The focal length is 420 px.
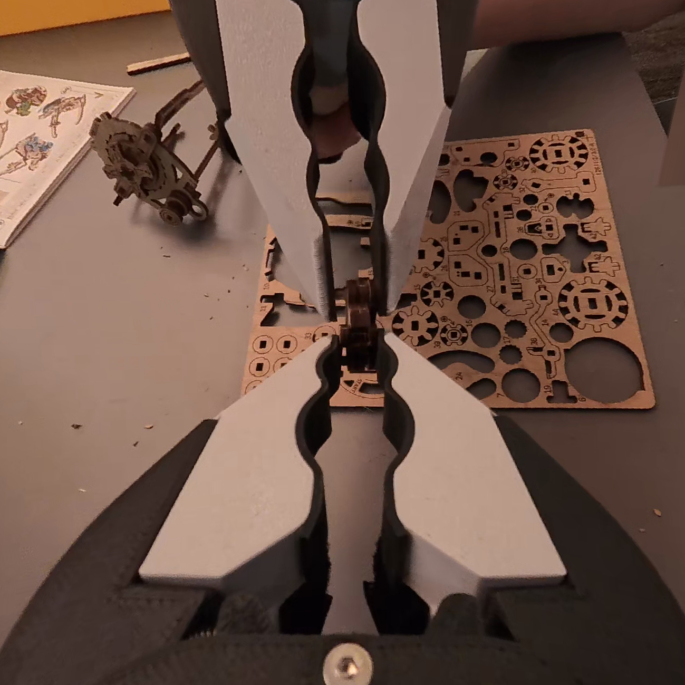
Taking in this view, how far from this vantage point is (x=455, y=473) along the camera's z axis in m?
0.078

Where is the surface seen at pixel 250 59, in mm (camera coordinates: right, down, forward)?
(-26, -81, 133)

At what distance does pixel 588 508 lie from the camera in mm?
70

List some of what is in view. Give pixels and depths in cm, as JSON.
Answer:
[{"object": "partly built wooden model", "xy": [145, 175], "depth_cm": 24.1}, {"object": "grey table", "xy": [74, 417], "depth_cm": 21.7}]

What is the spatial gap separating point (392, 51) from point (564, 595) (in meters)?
0.146

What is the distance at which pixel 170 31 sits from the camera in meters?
0.378

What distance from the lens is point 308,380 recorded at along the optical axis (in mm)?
108

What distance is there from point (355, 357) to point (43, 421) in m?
0.179

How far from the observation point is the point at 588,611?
0.179ft

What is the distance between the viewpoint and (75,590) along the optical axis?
2.43 inches

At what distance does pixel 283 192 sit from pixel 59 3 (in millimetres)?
414

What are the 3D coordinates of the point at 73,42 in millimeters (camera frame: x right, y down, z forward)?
(-226, -250, 396)

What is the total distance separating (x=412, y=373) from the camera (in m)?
0.109

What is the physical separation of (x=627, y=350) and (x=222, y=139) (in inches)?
10.21

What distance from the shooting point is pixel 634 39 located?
4.448 ft
